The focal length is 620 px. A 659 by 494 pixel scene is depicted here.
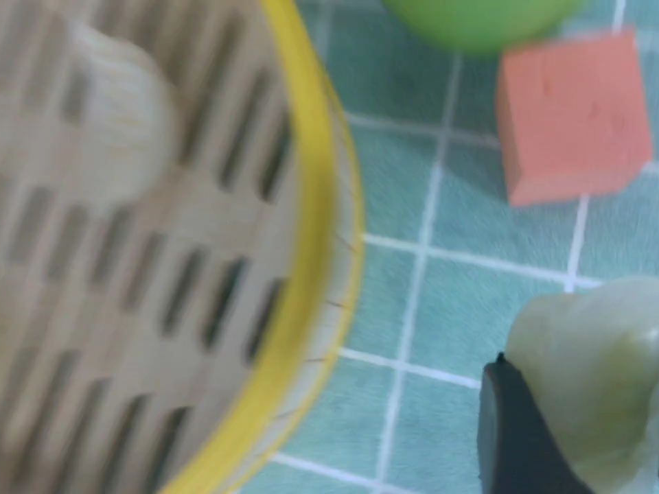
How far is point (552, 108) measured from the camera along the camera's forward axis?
173mm

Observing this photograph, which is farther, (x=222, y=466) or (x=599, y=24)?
(x=599, y=24)

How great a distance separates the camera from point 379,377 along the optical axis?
0.222 meters

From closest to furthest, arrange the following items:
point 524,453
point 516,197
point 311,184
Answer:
point 524,453 → point 311,184 → point 516,197

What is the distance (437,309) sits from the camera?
220mm

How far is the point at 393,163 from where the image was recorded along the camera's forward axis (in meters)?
0.228

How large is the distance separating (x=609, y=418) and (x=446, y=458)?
10.9 cm

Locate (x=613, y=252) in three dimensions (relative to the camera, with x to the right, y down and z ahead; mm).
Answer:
(96, 2, 209)

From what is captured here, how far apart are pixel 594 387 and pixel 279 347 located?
0.068m

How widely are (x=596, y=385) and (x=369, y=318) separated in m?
0.116

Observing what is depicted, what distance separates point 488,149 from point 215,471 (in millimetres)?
140

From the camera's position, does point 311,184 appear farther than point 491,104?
No

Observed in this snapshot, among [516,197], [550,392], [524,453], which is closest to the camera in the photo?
[524,453]

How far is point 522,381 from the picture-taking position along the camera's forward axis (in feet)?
0.330

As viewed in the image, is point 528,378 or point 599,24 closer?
point 528,378

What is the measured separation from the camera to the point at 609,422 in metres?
0.114

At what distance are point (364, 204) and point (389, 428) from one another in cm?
8.1

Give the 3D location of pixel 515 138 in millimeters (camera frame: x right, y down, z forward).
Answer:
(52, -30, 175)

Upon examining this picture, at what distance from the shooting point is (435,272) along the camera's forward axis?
0.222m

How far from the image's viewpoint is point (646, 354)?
11.2cm

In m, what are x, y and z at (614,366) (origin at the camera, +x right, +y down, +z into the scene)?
(0.053, 0.022, 0.114)

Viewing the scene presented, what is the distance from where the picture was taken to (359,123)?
23.2cm

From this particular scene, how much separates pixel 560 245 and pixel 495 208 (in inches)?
0.99
